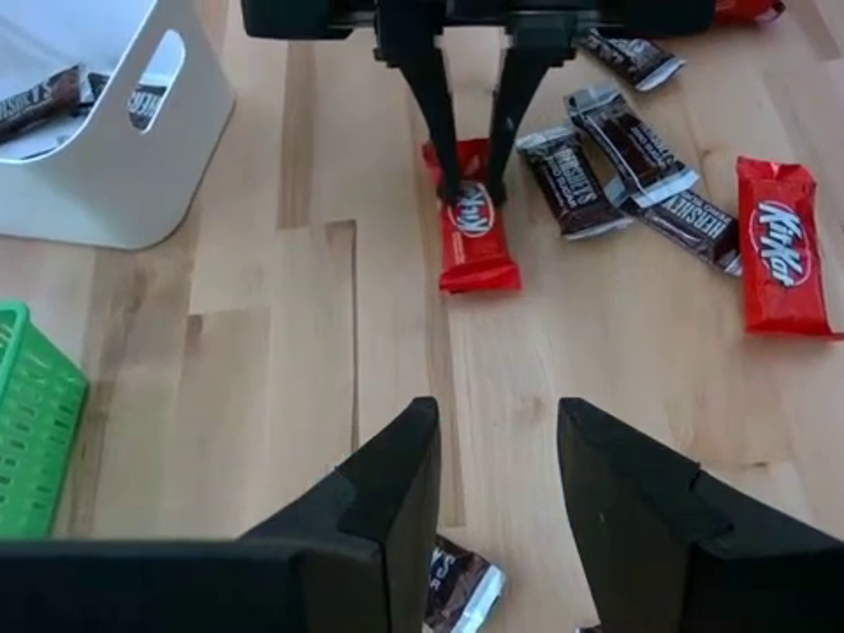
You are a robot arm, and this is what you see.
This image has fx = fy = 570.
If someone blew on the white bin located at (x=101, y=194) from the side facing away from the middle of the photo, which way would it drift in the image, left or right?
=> right
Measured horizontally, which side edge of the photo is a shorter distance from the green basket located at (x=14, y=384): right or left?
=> left
